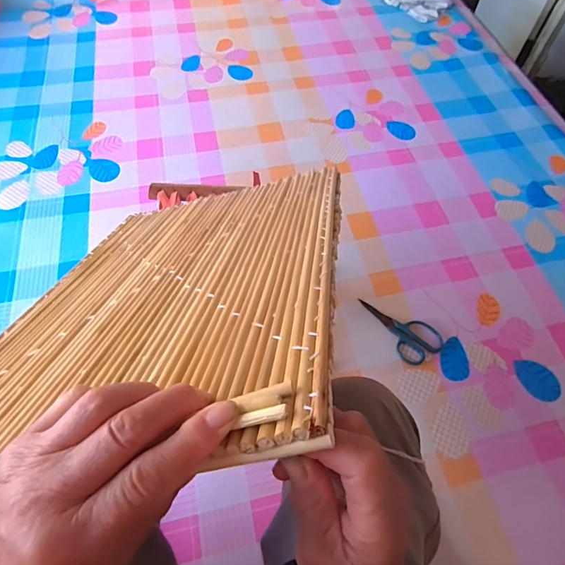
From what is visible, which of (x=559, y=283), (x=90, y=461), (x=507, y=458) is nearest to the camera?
(x=90, y=461)

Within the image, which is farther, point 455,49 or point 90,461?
point 455,49

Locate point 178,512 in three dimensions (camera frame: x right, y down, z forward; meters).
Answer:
(-0.165, 0.364, 0.655)

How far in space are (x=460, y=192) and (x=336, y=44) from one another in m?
0.65

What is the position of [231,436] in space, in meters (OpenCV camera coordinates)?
(-0.024, 0.071, 0.190)

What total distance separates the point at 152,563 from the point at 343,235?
0.69m

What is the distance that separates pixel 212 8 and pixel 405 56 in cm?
66.1

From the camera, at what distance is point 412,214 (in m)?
0.94

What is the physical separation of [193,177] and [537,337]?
2.739ft

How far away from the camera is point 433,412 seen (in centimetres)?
72.9

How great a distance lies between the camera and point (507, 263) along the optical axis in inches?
34.43

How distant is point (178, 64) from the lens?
1191 mm

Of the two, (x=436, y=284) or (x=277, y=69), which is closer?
(x=436, y=284)

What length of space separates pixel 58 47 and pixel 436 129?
113.1 centimetres

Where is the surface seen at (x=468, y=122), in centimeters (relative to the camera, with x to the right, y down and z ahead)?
(50.8, -43.7, 108.2)

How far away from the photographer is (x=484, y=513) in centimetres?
64.2

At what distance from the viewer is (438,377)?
2.494ft

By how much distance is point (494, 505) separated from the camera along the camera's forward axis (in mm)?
666

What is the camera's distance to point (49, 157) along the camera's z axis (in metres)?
1.01

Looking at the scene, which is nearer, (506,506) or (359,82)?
(506,506)

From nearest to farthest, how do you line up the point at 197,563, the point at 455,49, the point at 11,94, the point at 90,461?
the point at 90,461
the point at 197,563
the point at 11,94
the point at 455,49

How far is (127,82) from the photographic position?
3.771 feet

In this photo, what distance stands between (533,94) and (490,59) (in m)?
0.18
